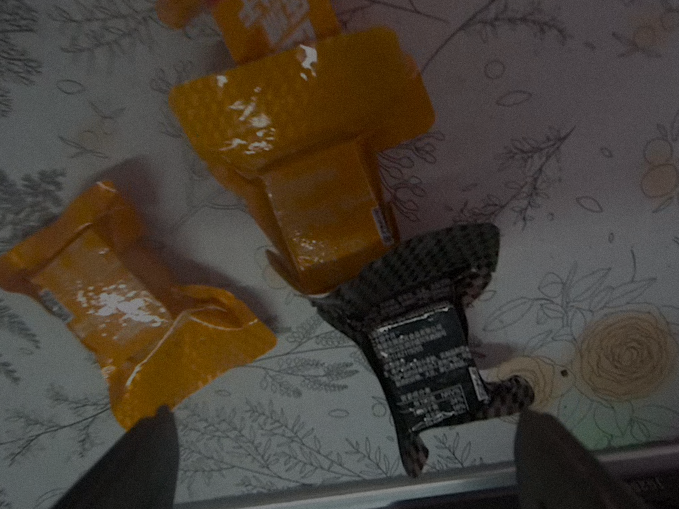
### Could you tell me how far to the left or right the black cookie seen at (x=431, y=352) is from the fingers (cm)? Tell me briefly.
Probably 3 centimeters to the right.

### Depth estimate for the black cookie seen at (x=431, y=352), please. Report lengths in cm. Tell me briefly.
The camera is 16 centimeters from the black cookie seen at (x=431, y=352).

